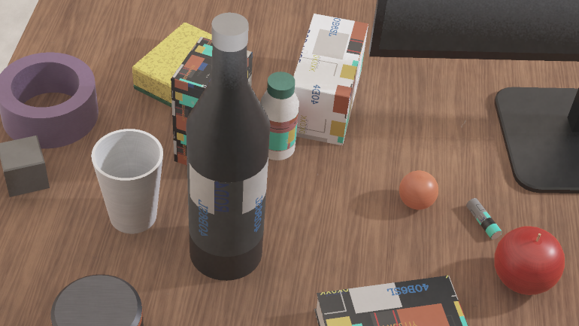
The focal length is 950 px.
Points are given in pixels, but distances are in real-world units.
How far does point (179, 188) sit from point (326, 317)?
9.49 inches

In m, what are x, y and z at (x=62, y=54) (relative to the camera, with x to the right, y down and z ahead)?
(-0.267, -0.127, 1.121)

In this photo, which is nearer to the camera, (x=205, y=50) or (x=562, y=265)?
(x=562, y=265)

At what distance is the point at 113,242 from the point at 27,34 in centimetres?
36.2

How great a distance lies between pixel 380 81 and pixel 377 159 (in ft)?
0.441

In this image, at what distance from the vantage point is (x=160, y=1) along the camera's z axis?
127.7cm

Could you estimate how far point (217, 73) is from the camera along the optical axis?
0.802 meters

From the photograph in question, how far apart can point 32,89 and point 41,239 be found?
22.0 cm

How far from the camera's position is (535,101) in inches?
46.13

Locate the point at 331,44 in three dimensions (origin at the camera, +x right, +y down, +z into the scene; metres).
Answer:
(0.049, -0.139, 1.117)

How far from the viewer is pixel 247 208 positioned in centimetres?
89.9

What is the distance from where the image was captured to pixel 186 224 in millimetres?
1019

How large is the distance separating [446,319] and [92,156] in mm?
382

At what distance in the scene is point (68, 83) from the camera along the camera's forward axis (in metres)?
1.128

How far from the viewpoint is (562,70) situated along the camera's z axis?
1230mm

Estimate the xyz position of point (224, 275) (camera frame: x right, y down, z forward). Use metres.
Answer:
(-0.066, 0.114, 0.967)

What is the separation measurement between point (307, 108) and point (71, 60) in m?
0.282

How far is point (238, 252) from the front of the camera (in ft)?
3.092

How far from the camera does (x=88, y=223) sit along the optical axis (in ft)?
3.323

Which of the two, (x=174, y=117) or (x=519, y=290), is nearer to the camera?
(x=519, y=290)
